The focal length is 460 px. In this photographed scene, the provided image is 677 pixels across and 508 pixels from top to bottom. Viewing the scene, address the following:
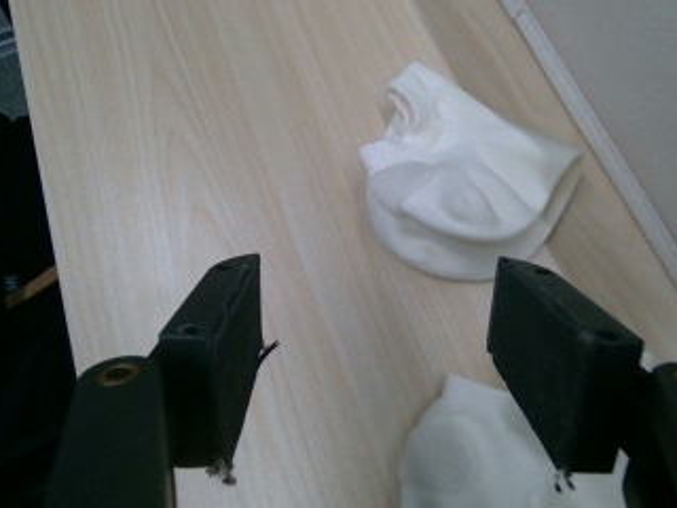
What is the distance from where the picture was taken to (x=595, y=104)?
0.195m

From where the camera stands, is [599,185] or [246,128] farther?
[246,128]

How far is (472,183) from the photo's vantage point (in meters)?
0.190

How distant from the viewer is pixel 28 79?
24.1 cm

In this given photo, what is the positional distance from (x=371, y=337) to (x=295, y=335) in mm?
31

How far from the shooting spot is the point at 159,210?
211 millimetres

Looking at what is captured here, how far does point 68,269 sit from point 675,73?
250mm

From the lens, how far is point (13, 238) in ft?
1.039

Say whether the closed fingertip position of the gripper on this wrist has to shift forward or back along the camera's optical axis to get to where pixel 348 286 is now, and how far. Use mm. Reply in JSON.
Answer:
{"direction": "forward", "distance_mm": 80}

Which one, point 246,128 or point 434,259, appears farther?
point 246,128

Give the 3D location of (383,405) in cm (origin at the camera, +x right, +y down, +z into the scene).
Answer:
(1.7, 5.8, 17.7)

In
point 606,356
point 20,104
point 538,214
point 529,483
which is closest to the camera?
point 606,356

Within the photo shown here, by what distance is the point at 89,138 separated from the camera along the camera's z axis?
226 millimetres

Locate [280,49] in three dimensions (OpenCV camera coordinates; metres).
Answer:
(-0.030, -0.104, 0.233)

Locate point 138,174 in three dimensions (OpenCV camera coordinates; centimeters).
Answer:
(-9.6, -3.8, 21.8)

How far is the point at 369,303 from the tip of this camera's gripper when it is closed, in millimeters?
79

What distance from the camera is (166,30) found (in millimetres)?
243

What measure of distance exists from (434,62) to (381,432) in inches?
6.70

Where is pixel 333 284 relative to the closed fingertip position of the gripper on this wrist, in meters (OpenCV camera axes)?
(-0.009, 0.006, 0.081)

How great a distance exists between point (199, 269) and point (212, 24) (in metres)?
0.135

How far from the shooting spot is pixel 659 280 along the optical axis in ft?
0.601

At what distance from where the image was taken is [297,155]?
21.3 cm

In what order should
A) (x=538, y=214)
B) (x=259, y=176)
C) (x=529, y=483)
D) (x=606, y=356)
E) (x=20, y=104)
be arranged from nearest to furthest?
1. (x=606, y=356)
2. (x=529, y=483)
3. (x=538, y=214)
4. (x=259, y=176)
5. (x=20, y=104)

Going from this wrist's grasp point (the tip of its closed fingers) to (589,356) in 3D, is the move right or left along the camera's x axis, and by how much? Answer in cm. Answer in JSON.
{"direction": "right", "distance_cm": 3.0}

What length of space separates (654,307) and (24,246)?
1.214ft

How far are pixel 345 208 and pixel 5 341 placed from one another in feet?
0.797

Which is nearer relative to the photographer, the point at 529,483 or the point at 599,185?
the point at 529,483
